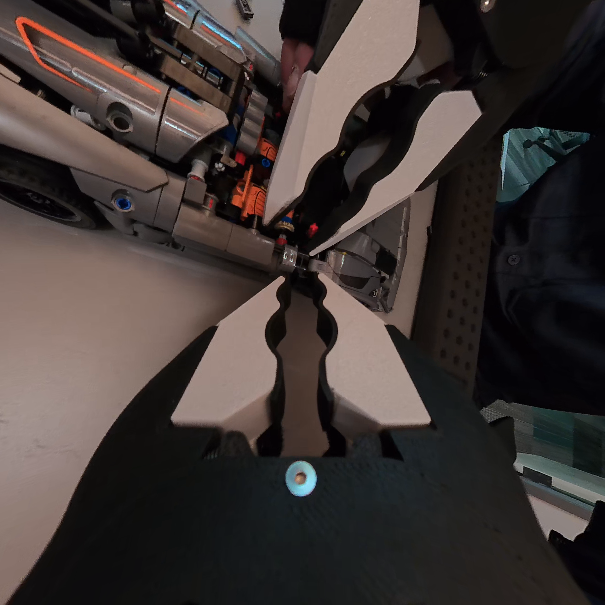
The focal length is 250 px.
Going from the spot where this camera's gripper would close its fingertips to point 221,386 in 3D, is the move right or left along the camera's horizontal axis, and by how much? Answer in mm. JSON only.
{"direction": "left", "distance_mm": 23}

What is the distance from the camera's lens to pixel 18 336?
0.120 meters

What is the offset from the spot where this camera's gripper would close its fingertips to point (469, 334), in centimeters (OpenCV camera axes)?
(18.4, 5.0, 12.9)

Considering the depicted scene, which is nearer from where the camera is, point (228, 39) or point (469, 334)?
point (228, 39)

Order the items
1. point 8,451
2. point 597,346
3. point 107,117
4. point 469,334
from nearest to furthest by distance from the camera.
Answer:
point 107,117 → point 8,451 → point 469,334 → point 597,346

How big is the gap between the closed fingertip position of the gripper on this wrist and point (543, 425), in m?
2.914

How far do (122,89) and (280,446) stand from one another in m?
0.206

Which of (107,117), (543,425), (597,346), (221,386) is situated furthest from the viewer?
(543,425)

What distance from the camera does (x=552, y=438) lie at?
6.948 feet

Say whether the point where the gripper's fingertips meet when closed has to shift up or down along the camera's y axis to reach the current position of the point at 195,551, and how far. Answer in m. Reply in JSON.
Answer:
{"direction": "down", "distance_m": 0.055}

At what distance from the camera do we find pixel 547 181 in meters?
0.355

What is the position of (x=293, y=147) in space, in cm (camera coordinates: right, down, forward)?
(-0.4, -6.6, 10.9)

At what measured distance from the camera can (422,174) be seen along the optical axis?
0.125m

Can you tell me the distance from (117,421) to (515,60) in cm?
18.7

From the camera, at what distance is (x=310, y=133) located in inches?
4.11

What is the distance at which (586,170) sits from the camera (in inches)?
12.86

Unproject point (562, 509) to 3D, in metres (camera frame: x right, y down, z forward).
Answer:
(1.120, 0.891, 1.095)

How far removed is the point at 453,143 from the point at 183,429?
0.157 m

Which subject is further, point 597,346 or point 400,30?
point 597,346

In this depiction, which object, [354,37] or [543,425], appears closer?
[354,37]

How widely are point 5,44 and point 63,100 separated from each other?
1.7cm

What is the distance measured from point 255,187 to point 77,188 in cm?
7.8

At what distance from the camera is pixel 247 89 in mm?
122

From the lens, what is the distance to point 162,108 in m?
0.095

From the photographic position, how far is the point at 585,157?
32.7 centimetres

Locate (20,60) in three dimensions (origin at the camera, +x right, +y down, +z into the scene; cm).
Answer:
(-8.9, -7.6, 8.0)

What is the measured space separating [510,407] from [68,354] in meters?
2.480
